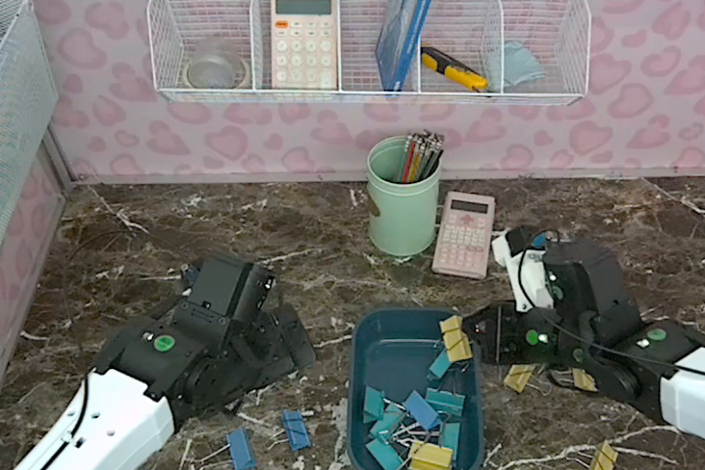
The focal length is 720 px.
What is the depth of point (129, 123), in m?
1.188
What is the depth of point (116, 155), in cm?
123.7
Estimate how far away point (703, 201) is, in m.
1.192
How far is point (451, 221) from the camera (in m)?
1.147
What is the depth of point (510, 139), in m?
1.217
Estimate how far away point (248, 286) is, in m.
0.620
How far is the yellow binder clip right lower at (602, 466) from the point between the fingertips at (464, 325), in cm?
25.7
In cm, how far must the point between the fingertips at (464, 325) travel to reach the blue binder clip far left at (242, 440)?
32.5
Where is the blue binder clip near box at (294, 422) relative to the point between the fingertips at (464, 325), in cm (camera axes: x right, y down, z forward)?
-21.0, 13.8, 9.4
